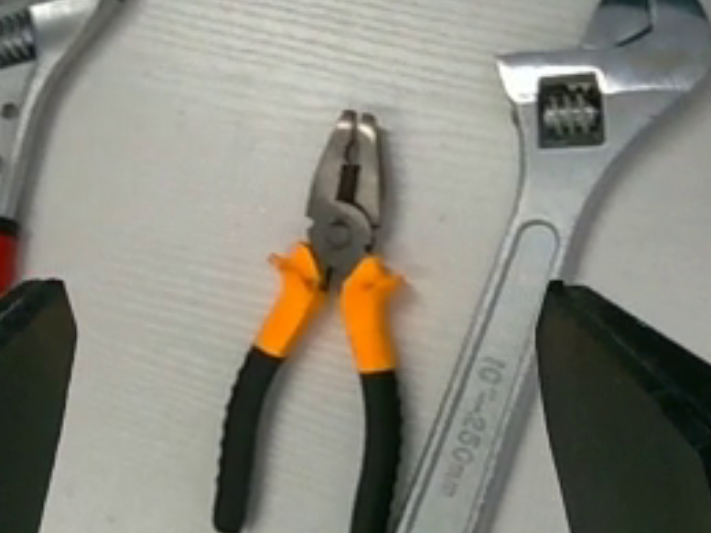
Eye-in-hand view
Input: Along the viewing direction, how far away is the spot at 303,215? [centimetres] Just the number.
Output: 36.4
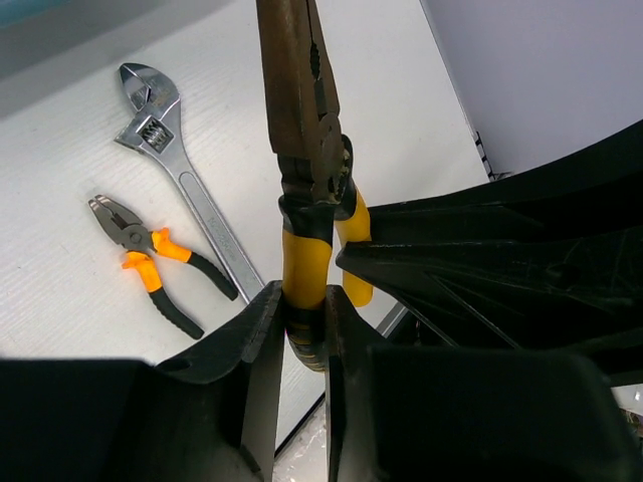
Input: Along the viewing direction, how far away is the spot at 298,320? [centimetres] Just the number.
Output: 12.8
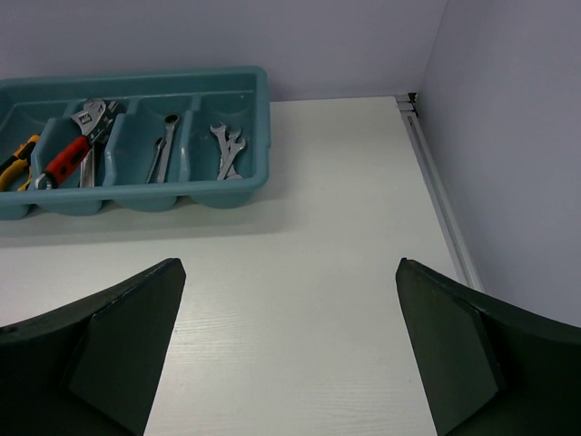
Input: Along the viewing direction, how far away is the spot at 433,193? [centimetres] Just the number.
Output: 61.3
